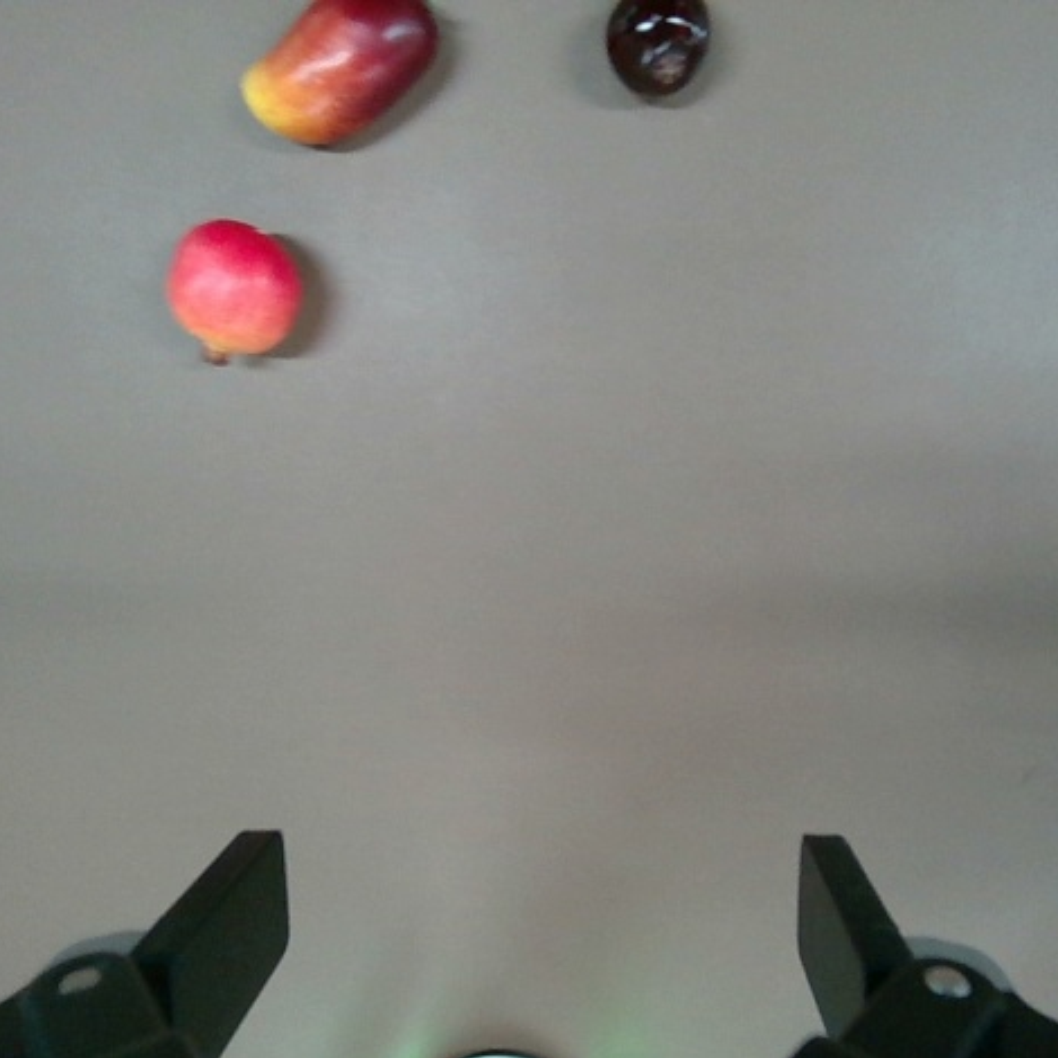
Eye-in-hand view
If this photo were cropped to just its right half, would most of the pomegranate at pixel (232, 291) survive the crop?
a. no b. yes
a
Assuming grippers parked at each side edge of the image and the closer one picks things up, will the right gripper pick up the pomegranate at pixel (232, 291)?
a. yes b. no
b
